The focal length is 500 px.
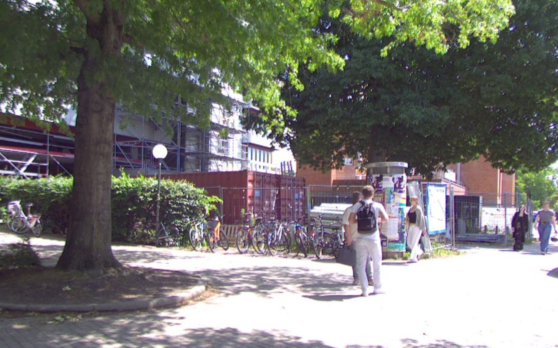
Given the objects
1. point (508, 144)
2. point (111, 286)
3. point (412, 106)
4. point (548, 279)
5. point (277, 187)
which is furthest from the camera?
point (508, 144)

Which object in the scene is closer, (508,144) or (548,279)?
(548,279)

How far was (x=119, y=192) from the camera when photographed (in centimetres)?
1531

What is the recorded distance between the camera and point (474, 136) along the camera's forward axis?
96.0 feet

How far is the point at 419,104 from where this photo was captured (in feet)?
77.4

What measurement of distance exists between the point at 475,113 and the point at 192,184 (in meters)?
17.2

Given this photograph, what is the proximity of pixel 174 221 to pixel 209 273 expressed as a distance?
675 cm

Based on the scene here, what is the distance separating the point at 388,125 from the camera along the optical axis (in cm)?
2973

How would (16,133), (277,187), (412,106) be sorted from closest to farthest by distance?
(277,187) < (412,106) < (16,133)

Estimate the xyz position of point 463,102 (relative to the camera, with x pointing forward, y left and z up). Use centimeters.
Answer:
(2527, -879, 330)

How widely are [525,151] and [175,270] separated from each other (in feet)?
78.7

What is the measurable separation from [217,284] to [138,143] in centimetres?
2479

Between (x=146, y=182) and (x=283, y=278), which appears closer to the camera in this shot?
(x=283, y=278)

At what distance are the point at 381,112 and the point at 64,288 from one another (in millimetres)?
20697

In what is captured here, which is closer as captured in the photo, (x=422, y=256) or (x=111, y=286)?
(x=111, y=286)

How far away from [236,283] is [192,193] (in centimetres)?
832

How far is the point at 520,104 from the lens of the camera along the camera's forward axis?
963 inches

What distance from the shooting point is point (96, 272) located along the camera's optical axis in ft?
23.4

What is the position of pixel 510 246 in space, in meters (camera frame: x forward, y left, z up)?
(18.58, -8.22, -2.55)

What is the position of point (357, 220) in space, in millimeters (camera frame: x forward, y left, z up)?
(8221, -1264, -734)

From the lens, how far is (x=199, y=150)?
35.7 metres

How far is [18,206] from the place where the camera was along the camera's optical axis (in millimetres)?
15925

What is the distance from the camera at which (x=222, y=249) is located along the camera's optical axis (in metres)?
15.6
